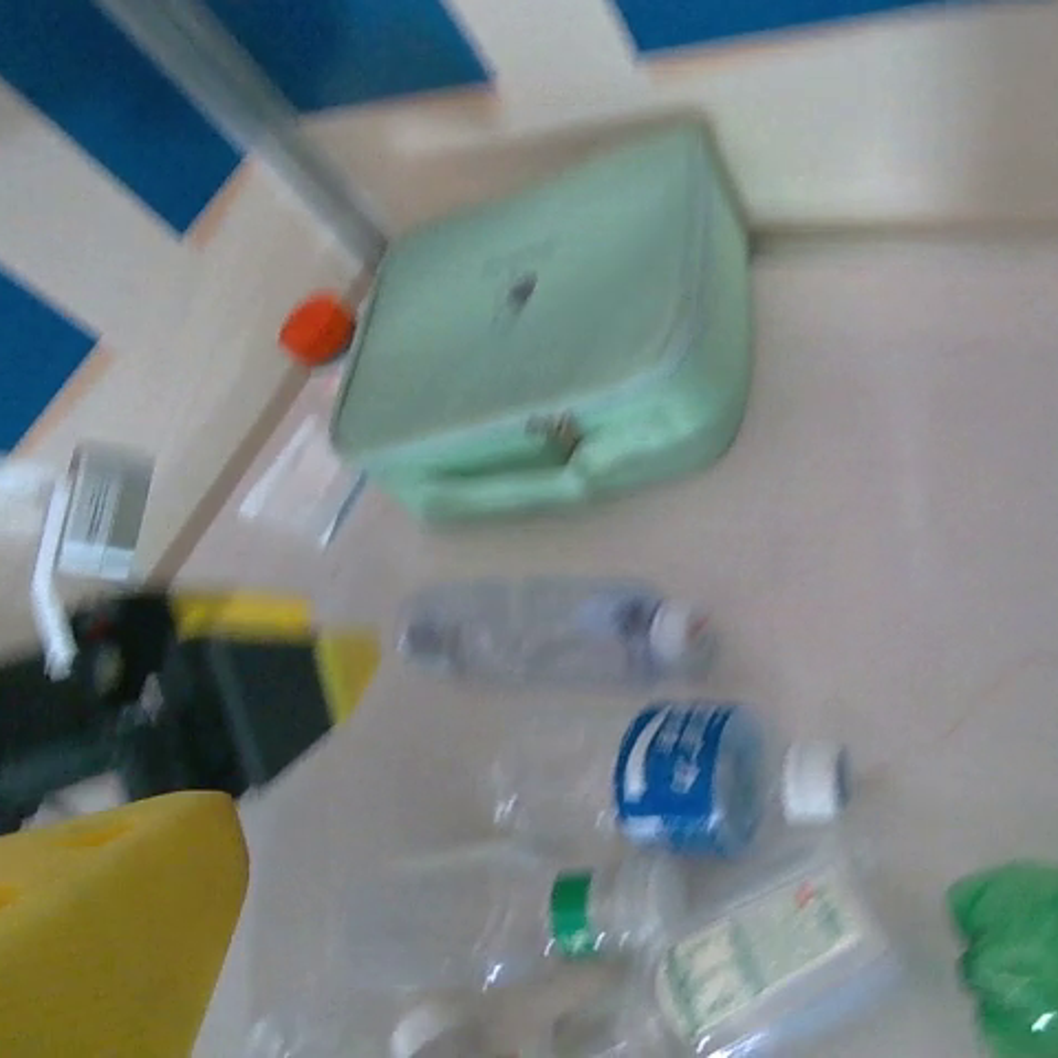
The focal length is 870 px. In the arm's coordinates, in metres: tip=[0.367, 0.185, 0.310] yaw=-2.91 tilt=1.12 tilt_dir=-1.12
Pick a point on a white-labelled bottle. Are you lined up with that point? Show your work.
White-labelled bottle: pixel (543, 629)
Spot straight below the gripper: (981, 1030)
Error right in the image ≈ -0.179 m
Error up in the image ≈ 0.183 m
Image right, in the arm's axes = (cos(yaw), sin(yaw)) = (cos(-2.91), sin(-2.91)) = (-0.973, -0.230)
Image up, in the arm's axes = (-sin(yaw), cos(yaw)) = (0.230, -0.973)
Move = error right × image right + error up × image up = -0.179 × (-0.973, -0.230) + 0.183 × (0.230, -0.973) = (0.216, -0.137) m
New position = tip + move = (0.367, 0.185) + (0.216, -0.137) = (0.583, 0.048) m
Distance to move = √(0.216² + (-0.137)²) = 0.256 m
Lined up (within 0.02 m)? 0.256 ≥ 0.02, so no
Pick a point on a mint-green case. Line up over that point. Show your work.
Mint-green case: pixel (554, 351)
Spot straight below the gripper: (981, 1030)
Error right in the image ≈ -0.160 m
Error up in the image ≈ 0.334 m
Image right, in the arm's axes = (cos(yaw), sin(yaw)) = (cos(-2.91), sin(-2.91)) = (-0.973, -0.230)
Image up, in the arm's axes = (-sin(yaw), cos(yaw)) = (0.230, -0.973)
Move = error right × image right + error up × image up = -0.160 × (-0.973, -0.230) + 0.334 × (0.230, -0.973) = (0.233, -0.288) m
New position = tip + move = (0.367, 0.185) + (0.233, -0.288) = (0.600, -0.103) m
Distance to move = √(0.233² + (-0.288)²) = 0.370 m
Already lined up (within 0.02 m)? 0.370 ≥ 0.02, so no
